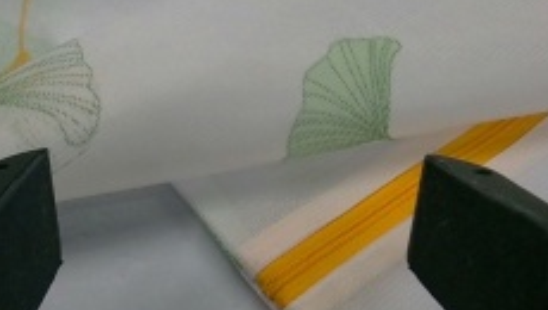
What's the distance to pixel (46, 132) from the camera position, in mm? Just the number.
135
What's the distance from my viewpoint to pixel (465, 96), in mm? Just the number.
171
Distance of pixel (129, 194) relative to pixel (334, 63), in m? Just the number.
0.075
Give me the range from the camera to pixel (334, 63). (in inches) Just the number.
6.4
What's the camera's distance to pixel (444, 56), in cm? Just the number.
17.1
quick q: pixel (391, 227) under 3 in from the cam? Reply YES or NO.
NO
